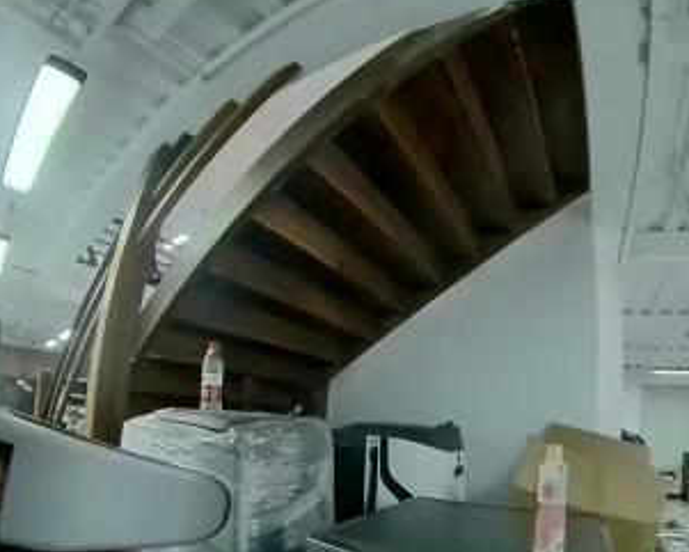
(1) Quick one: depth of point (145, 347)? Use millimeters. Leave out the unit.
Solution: 1509
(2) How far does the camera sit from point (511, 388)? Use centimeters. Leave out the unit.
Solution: 167.1
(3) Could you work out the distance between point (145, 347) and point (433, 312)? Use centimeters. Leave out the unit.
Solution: 154.4
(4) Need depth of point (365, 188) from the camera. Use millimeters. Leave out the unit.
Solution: 1498
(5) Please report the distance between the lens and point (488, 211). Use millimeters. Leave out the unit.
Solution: 1841
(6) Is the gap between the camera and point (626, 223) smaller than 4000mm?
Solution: Yes.
